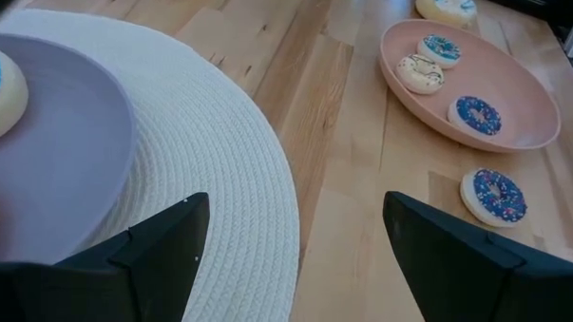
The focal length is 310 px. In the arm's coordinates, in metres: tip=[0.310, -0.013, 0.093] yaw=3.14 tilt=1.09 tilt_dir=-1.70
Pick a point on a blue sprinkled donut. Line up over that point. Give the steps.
Blue sprinkled donut: at (500, 197)
Where the gripper would land: (253, 287)
Error right in the image ≈ 0.190 m
Error up in the image ≈ 0.074 m
Image right, in the arm's axes = (cos(yaw), sin(yaw)) = (cos(3.14), sin(3.14)) = (-1.000, 0.002)
Image up, in the arm's axes = (-sin(yaw), cos(yaw)) = (-0.002, -1.000)
Move = error right × image right + error up × image up = 0.190 × (-1.000, 0.002) + 0.074 × (-0.002, -1.000) = (-0.190, -0.074) m
New position = tip + move = (0.310, -0.013) + (-0.190, -0.074) = (0.120, -0.087) m
Length of the move = √((-0.190)² + (-0.074)²) = 0.204 m
Lined up to begin with (within 0.02 m)? 0.204 ≥ 0.02, so no
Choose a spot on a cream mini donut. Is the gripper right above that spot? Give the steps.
Cream mini donut: at (419, 74)
Where the gripper would land: (253, 287)
Error right in the image ≈ 0.152 m
Error up in the image ≈ 0.201 m
Image right, in the arm's axes = (cos(yaw), sin(yaw)) = (cos(3.14), sin(3.14)) = (-1.000, 0.002)
Image up, in the arm's axes = (-sin(yaw), cos(yaw)) = (-0.002, -1.000)
Move = error right × image right + error up × image up = 0.152 × (-1.000, 0.002) + 0.201 × (-0.002, -1.000) = (-0.152, -0.201) m
New position = tip + move = (0.310, -0.013) + (-0.152, -0.201) = (0.158, -0.214) m
Length of the move = √((-0.152)² + (-0.201)²) = 0.252 m
Lined up (within 0.02 m)? 0.252 ≥ 0.02, so no
